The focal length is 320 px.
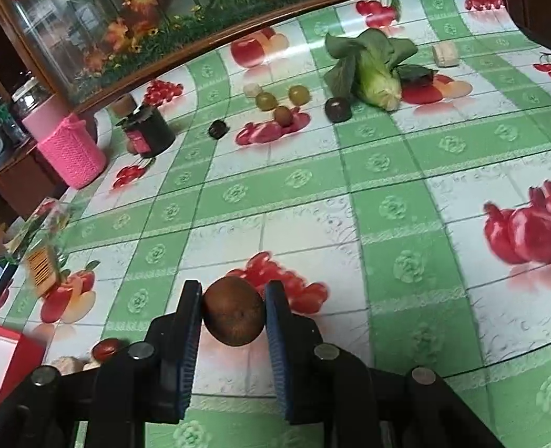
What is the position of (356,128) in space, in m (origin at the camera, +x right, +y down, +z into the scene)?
(0.079, -0.090, 0.294)

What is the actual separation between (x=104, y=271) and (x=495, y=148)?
360 mm

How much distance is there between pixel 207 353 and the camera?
0.182 metres

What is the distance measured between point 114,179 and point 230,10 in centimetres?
95.3

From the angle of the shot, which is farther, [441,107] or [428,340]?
[441,107]

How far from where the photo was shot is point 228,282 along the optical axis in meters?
0.117

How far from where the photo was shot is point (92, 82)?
44.17 inches

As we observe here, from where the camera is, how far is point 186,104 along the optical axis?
0.485 metres

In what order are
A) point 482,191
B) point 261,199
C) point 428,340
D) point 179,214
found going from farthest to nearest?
1. point 179,214
2. point 261,199
3. point 482,191
4. point 428,340

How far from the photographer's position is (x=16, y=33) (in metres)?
0.854

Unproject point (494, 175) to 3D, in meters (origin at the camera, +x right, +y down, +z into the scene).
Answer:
(0.163, -0.032, 0.197)

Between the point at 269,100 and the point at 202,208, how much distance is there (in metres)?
0.171

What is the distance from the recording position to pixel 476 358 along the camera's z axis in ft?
0.423

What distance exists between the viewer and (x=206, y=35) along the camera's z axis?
104.1 centimetres

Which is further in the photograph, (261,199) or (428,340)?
(261,199)

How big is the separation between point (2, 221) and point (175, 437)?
2.183 m

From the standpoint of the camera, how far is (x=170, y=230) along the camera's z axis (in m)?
0.280

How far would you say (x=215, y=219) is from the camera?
27.0 cm

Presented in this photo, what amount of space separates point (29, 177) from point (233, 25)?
1.138m

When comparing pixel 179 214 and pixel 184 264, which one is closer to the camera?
pixel 184 264

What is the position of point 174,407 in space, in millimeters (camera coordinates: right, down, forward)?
(-22, 43, 64)

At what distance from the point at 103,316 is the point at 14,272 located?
0.240m

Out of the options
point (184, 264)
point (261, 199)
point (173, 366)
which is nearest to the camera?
point (173, 366)
